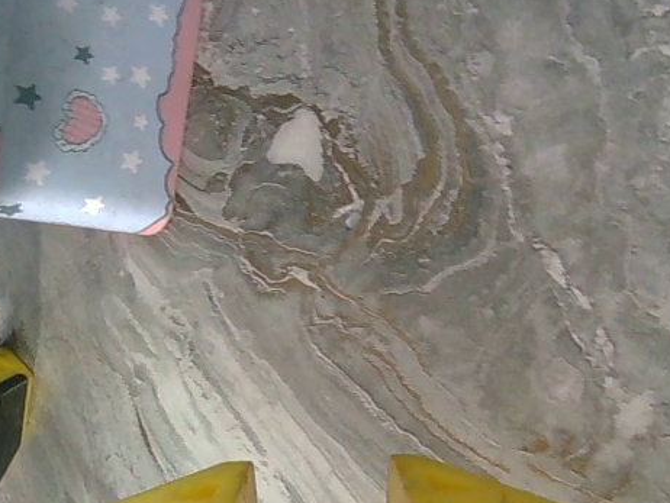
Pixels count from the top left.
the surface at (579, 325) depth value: 0.113 m
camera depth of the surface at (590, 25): 0.116 m
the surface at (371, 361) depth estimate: 0.139 m
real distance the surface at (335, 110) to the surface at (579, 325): 0.080 m
